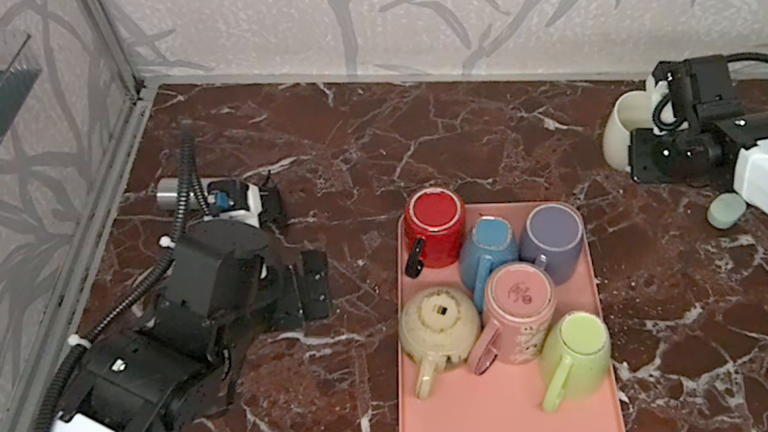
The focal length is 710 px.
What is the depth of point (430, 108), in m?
1.203
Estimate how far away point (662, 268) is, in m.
1.008
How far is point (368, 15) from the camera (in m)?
1.184
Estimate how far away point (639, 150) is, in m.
0.848
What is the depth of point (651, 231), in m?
1.048
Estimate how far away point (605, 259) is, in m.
1.013
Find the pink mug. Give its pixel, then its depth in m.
(519, 291), 0.856 m
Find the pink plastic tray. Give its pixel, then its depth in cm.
(579, 293), 98.2 cm
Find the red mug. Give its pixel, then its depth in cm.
(434, 214), 96.1 cm
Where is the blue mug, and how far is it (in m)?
(490, 240), 0.910 m
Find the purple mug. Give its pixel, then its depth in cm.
(553, 230), 94.6 cm
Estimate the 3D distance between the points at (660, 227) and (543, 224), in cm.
21.6
